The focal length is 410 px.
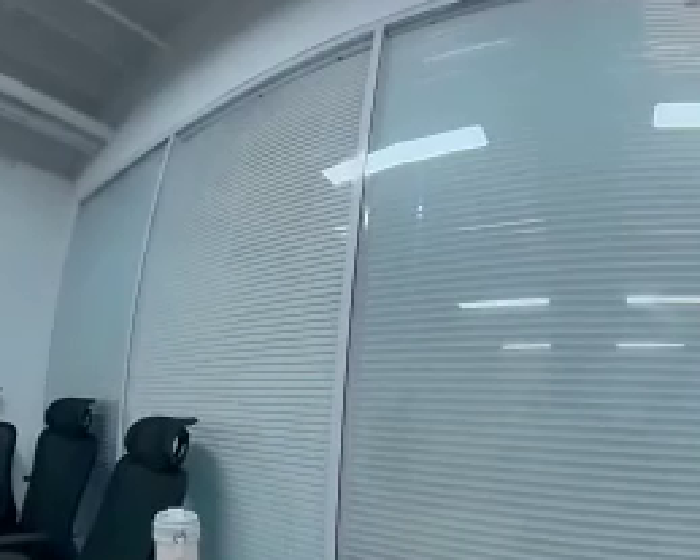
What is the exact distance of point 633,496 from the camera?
53.2cm

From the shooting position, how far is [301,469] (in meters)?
0.942

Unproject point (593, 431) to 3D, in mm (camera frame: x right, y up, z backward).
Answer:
(440, -252, -618)

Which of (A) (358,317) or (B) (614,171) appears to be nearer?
(B) (614,171)

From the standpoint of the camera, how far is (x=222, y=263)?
1381 mm

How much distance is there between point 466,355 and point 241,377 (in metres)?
0.670

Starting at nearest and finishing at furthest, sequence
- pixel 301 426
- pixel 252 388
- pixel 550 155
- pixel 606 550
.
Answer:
pixel 606 550
pixel 550 155
pixel 301 426
pixel 252 388

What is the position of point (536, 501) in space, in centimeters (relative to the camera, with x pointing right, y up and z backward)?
(34.6, -39.7, -62.4)

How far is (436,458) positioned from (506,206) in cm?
56.9

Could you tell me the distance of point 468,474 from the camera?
2.352ft

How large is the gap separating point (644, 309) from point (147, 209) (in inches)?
75.63

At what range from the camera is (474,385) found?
78.0 cm

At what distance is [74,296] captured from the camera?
215.6 cm

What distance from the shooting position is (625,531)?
514mm

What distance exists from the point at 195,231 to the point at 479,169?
3.417 ft

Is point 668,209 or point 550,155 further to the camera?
point 550,155

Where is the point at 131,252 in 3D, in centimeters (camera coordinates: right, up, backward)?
(-98.0, 16.0, -183.2)

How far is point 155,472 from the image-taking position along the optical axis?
1077 mm

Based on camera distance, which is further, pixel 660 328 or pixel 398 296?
pixel 398 296

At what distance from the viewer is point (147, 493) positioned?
1.038 metres

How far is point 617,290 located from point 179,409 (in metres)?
1.304

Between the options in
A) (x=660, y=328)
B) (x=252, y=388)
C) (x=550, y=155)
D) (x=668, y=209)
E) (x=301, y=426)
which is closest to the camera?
(x=660, y=328)

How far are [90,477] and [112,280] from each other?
0.904 meters
